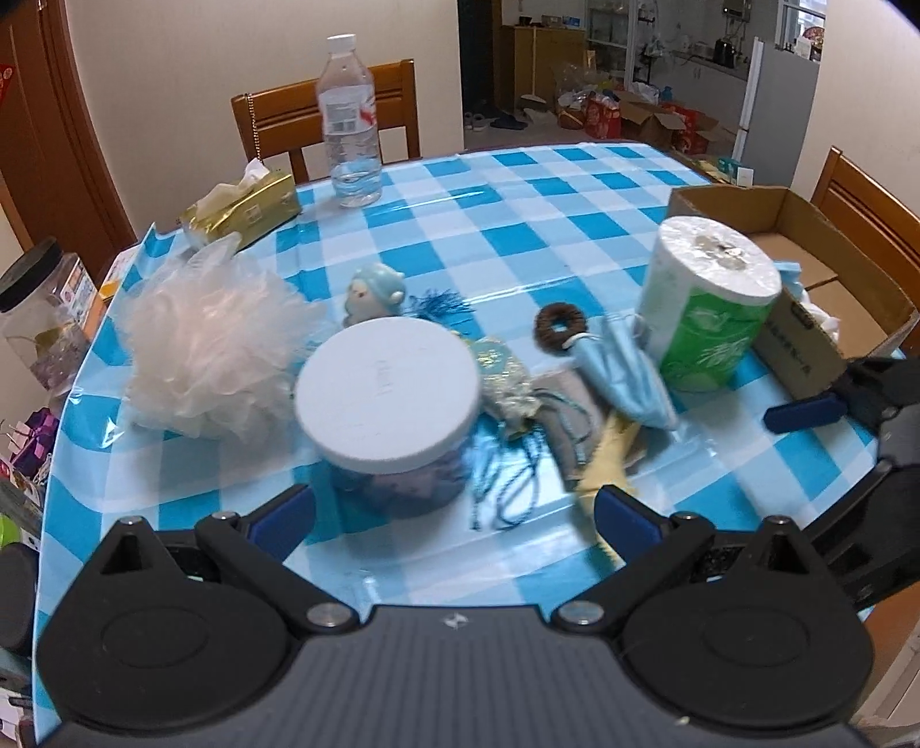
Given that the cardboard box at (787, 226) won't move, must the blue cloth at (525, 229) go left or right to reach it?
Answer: right
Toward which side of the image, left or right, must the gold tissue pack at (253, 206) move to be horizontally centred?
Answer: right
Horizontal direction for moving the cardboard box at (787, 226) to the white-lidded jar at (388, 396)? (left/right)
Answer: left
